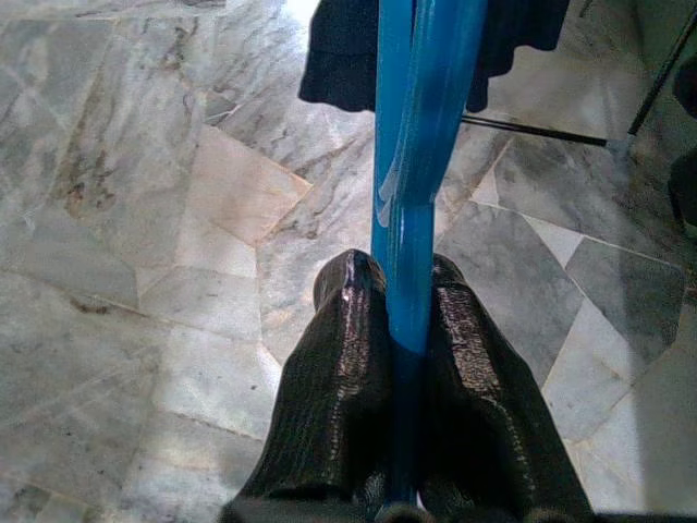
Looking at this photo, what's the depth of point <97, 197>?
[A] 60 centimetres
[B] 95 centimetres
B
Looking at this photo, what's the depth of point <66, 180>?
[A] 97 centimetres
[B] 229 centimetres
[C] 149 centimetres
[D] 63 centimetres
A
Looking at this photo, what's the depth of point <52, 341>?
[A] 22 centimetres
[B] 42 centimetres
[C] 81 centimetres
C
